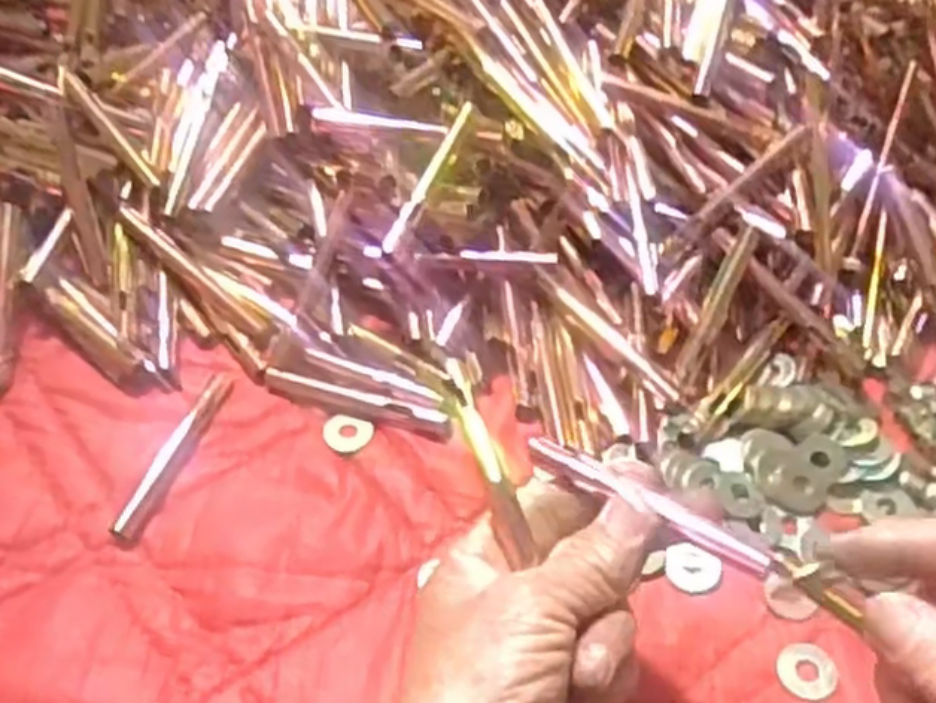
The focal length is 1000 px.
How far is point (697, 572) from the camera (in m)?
0.397
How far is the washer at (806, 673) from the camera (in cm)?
37.1
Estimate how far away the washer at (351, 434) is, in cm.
44.9
